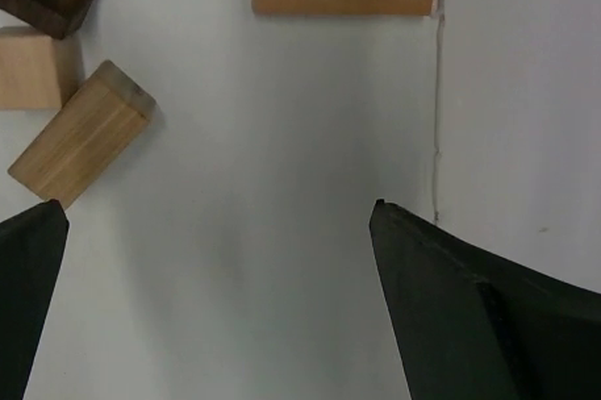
**Question:** Would shoving the tan block at [109, 111] rightward bring it closer to the middle of the picture? Return JSON.
**Answer:** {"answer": "yes"}

**Question:** Which half of the picture (left or right) would you mask so that the tan block at [109, 111] disappears? Return JSON.
**Answer:** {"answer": "left"}

